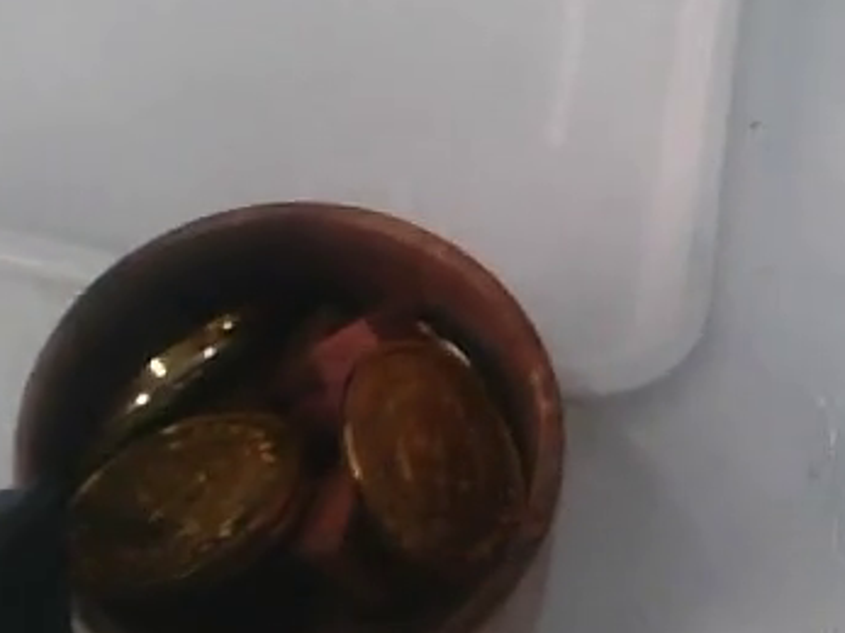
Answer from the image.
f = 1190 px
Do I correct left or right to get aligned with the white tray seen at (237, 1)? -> left
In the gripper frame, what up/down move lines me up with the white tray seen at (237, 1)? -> It's 2.5 centimetres up.
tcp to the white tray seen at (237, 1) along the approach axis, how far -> 18.6 centimetres along the approach axis.
